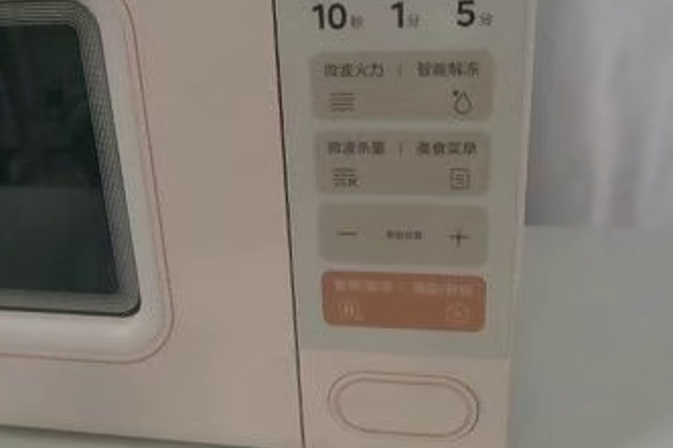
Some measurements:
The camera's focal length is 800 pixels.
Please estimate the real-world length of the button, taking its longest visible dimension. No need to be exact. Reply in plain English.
Somewhere around 2 inches.
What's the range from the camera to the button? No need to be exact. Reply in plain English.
Close to 12 inches.
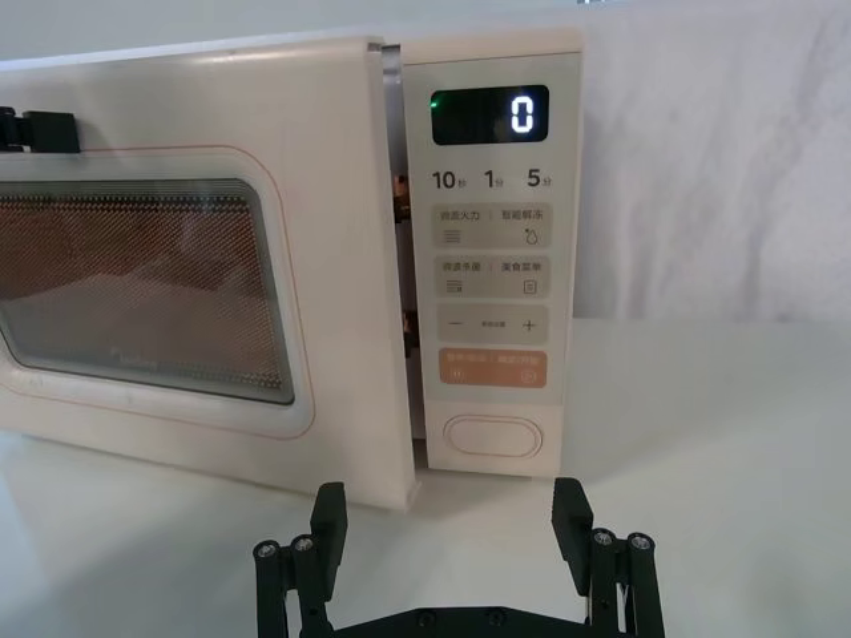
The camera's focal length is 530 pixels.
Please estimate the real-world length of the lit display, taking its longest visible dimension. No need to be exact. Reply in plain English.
Somewhere around 2 inches.
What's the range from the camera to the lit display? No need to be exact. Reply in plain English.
Close to 9 inches.
